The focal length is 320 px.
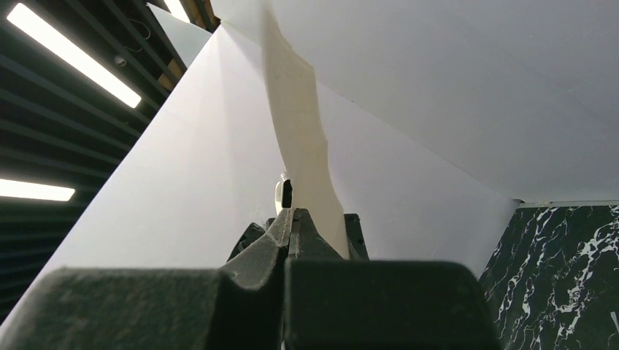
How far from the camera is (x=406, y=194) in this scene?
84.9 cm

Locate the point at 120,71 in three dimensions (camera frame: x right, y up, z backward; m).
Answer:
(-1.386, 0.783, -2.287)

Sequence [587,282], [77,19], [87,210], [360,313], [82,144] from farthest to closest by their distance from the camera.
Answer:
[82,144] → [77,19] → [87,210] → [587,282] → [360,313]

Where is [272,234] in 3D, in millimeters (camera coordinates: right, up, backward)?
(-13, -19, -106)

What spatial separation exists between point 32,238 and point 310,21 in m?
3.03

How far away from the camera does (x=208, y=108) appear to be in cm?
85.5

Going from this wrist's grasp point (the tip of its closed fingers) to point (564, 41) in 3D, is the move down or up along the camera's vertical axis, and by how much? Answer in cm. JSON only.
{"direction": "up", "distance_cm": 18.7}

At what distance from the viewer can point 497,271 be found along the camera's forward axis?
2.417ft

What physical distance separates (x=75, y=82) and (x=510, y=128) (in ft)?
7.92

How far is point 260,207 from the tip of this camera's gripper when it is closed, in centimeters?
69.5

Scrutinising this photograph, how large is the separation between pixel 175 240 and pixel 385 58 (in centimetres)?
66.7

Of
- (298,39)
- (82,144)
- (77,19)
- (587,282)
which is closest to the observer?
(587,282)

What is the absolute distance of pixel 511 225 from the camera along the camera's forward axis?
0.79 meters

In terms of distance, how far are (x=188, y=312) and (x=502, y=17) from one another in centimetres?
51.6

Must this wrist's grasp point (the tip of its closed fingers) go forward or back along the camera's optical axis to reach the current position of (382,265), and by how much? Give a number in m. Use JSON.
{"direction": "back", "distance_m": 0.116}

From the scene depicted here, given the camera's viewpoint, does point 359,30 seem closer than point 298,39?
Yes

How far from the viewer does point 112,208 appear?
820mm

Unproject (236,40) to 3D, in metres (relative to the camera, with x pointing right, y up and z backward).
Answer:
(-0.206, 0.384, -0.876)

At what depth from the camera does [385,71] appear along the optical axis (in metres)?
0.67

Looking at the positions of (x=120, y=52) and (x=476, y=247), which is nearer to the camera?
(x=476, y=247)

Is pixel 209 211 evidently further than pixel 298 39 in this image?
Yes

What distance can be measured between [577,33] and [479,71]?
0.15 meters

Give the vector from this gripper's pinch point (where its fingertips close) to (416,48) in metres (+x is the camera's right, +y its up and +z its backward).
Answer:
(0.198, 0.249, -0.412)

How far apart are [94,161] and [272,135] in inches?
93.58

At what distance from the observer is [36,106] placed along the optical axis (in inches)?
73.81

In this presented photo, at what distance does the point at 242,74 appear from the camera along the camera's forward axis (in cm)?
86.8

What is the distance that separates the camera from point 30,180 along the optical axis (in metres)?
2.18
